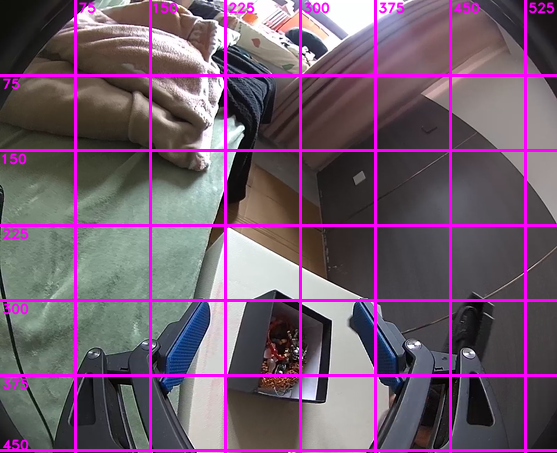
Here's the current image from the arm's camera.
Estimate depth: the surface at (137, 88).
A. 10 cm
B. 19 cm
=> B
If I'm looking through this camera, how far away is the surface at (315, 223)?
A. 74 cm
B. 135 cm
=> B
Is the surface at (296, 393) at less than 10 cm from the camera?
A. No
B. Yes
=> A
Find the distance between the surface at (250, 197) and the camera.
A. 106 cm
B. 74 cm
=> A
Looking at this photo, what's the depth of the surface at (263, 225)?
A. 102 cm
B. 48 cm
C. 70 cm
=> A
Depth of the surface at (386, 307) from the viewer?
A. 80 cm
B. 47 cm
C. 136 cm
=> A
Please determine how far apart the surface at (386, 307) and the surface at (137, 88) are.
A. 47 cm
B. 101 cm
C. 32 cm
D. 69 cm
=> B
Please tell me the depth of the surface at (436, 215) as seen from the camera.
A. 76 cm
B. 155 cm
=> A
